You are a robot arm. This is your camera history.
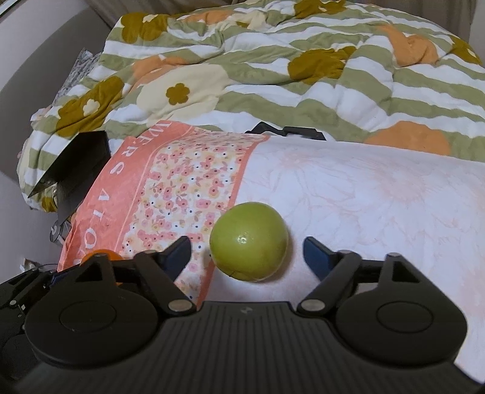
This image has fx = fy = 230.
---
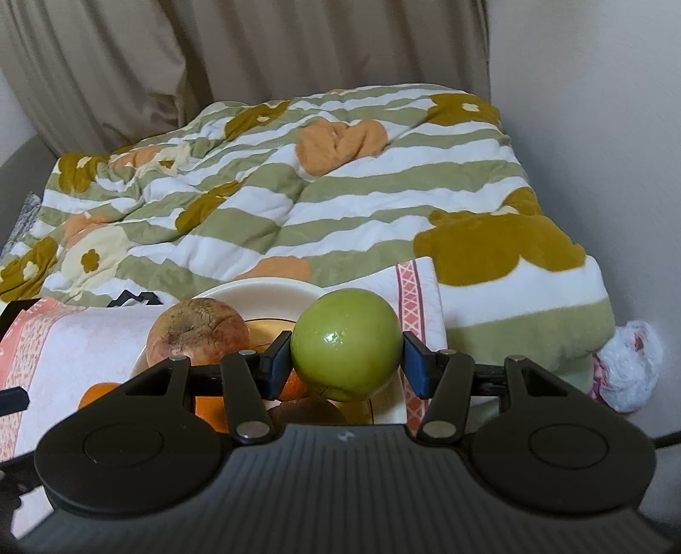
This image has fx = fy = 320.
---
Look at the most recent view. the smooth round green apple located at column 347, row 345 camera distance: 4.5 inches
